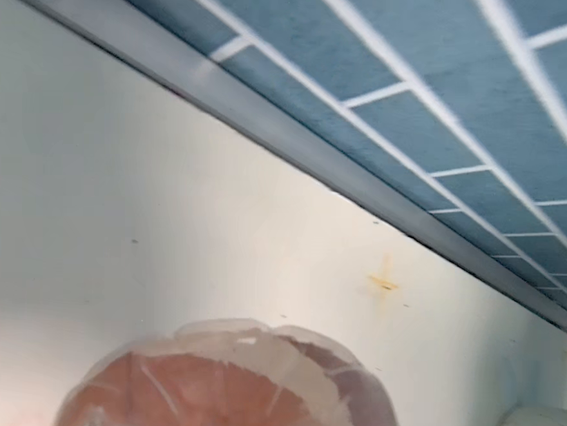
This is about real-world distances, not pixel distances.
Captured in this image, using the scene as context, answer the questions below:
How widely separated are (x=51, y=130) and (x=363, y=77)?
0.447 ft

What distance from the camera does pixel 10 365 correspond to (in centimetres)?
12.0

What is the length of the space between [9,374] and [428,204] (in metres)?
0.30

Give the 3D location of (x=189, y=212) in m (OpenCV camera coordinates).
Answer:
(-0.040, 0.001, 0.174)

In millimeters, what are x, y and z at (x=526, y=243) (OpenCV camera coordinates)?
(198, 27, 386)

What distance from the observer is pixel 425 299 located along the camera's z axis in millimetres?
302

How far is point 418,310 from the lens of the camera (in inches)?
11.58

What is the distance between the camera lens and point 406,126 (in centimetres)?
24.4

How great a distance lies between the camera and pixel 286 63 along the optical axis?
20.9cm

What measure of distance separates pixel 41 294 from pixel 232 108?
118mm

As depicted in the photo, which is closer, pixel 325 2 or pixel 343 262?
pixel 325 2

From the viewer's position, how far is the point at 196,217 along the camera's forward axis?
176 mm

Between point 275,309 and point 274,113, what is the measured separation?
95 mm

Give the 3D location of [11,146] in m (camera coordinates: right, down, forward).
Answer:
(-0.086, -0.019, 0.130)

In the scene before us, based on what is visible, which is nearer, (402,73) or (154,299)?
(154,299)

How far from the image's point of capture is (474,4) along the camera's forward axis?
0.541 ft

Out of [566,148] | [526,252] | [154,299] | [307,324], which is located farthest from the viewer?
[526,252]

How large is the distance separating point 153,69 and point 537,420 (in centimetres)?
39.4

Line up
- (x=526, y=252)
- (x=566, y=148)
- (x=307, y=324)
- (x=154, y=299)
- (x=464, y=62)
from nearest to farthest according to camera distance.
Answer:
1. (x=154, y=299)
2. (x=464, y=62)
3. (x=307, y=324)
4. (x=566, y=148)
5. (x=526, y=252)

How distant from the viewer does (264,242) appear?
0.20 meters

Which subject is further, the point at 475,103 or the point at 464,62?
the point at 475,103

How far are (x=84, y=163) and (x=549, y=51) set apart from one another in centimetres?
17.4

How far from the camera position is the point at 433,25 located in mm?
177
